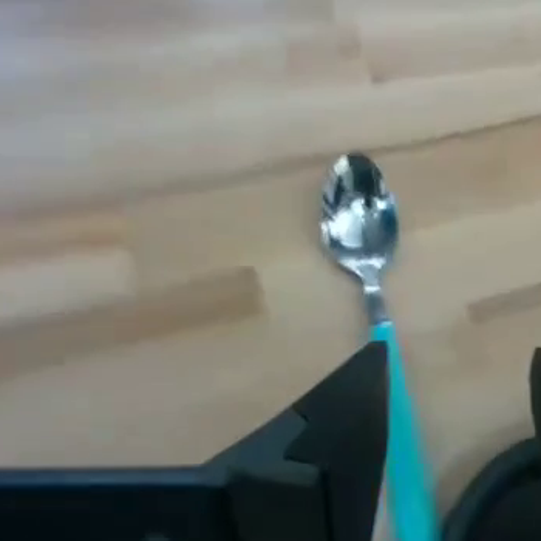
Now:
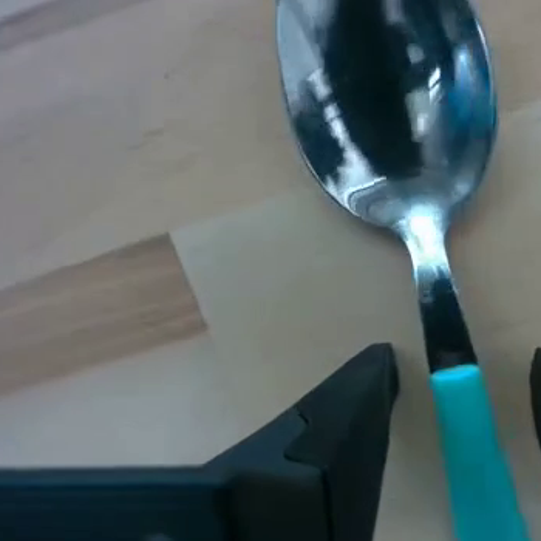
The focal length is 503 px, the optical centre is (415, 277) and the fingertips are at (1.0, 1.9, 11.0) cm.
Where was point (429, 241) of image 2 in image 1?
[372, 277]
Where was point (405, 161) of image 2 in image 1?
[362, 244]
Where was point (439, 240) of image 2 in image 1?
[376, 277]
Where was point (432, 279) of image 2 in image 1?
[373, 288]
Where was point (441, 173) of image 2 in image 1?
[376, 249]
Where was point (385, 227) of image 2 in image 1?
[353, 270]
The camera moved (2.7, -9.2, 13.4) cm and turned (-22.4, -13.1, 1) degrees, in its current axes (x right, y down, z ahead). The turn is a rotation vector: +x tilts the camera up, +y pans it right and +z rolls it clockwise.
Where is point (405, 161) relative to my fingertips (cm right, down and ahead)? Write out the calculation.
In image 1: (362, 244)
Lens distortion: small
Corrected for the turn = (362, 244) rotated by (22.4, 13.1, -1) degrees = (477, 29)
Shift in y = 29 − 161 = -132 px
Pixels from centre = 29 − 277 = -248 px
Depth = (focal length × move down − pixels from centre × move ahead) ÷ shift = (503 × (-9.2) − (-248) × 13.4) ÷ (-132) = (-4627.6 − (-3323.2)) ÷ (-132) = -1304.4 ÷ (-132) = 9.9 cm
Right of the camera = (x − centre x) × depth ÷ focal length = (405 − 415) × 9.9 ÷ 503 = -0.2 cm
Down from the camera = (y − centre y) × depth ÷ focal length = (161 − 277) × 9.9 ÷ 503 = -2.3 cm
From the fingertips = (right, down, depth) − fingertips = (-0.2, -2.3, 9.9) − (1.0, 1.9, 11.0) = (-1.2, -4.2, -1.1) cm
Between the fingers? no
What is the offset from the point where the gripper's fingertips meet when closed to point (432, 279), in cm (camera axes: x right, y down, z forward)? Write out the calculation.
In image 1: (373, 288)
Lens distortion: small
Corrected for the turn = (373, 288) rotated by (22.4, 13.1, -1) degrees = (490, 81)
Shift in y = 81 − 279 = -198 px
Pixels from centre = 81 − 277 = -196 px
Depth = (focal length × move down − pixels from centre × move ahead) ÷ shift = (503 × (-9.2) − (-196) × 13.4) ÷ (-198) = (-4627.6 − (-2626.4)) ÷ (-198) = -2001.2 ÷ (-198) = 10.1 cm
Right of the camera = (x − centre x) × depth ÷ focal length = (432 − 415) × 10.1 ÷ 503 = 0.3 cm
Down from the camera = (y − centre y) × depth ÷ focal length = (279 − 277) × 10.1 ÷ 503 = 0.0 cm
From the fingertips = (right, down, depth) − fingertips = (0.3, 0.0, 10.1) − (1.0, 1.9, 11.0) = (-0.7, -1.9, -0.9) cm
Between the fingers? no
